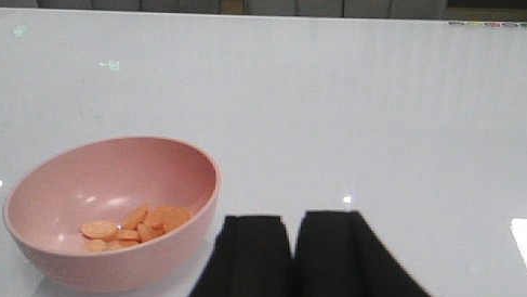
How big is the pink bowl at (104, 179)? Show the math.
True size ≈ 12.9 cm
Edge pixels: (23, 253), (218, 169)
Size in pixels = √((218 − 23)² + (253 − 169)²) = 212 px
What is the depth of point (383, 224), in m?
0.407
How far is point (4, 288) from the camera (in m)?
0.346
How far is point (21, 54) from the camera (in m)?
0.745
